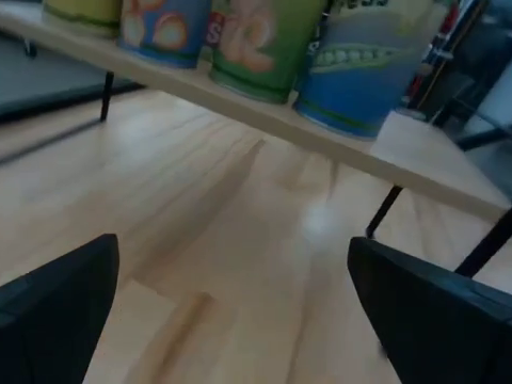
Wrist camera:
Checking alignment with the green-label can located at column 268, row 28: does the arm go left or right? Hmm, right.
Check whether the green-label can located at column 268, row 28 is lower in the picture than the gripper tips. No.
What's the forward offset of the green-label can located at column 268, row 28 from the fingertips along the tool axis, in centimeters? 15.3 centimeters in the pointing direction.
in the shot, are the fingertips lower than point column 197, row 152 Yes.
